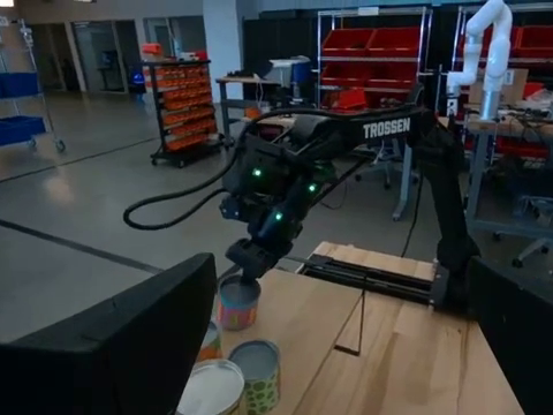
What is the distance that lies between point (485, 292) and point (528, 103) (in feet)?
8.92

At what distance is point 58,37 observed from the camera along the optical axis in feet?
21.04

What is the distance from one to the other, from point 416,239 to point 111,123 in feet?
17.13

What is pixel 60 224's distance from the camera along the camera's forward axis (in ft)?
11.22

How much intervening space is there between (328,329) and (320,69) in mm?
4599

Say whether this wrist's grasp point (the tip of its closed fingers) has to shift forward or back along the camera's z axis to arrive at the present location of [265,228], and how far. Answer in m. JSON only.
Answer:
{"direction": "forward", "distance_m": 0.405}

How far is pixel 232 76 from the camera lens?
5.18 m

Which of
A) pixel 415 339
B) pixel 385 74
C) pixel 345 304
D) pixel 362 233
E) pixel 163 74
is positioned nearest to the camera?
pixel 345 304

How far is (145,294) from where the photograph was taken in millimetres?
79

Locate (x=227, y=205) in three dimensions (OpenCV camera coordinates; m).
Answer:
(-0.066, -0.002, 0.526)

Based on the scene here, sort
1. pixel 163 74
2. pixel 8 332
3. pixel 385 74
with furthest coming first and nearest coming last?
pixel 163 74 > pixel 385 74 > pixel 8 332

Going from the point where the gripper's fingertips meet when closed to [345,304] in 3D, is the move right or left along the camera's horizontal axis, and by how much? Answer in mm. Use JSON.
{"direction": "right", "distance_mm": 93}

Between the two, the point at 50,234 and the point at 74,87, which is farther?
the point at 74,87

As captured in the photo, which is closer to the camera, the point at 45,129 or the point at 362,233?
the point at 362,233

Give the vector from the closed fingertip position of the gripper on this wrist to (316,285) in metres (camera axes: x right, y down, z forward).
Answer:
(0.051, 0.119, 0.558)

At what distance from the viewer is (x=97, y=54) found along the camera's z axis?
21.149 feet

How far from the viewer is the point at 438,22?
3987 millimetres

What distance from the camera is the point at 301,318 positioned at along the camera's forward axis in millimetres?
585

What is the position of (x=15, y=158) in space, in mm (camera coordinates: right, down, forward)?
(-3385, -638, 5222)

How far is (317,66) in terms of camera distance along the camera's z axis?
4.78 meters

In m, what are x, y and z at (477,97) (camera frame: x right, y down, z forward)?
(1.207, -0.663, 2.122)

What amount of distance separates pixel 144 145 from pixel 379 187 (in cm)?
348.6

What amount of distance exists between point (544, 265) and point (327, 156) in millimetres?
2648

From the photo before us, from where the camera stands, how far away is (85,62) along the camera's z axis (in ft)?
21.31

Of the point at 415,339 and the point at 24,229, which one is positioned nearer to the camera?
the point at 415,339

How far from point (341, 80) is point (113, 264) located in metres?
3.29

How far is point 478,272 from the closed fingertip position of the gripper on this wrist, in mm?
36
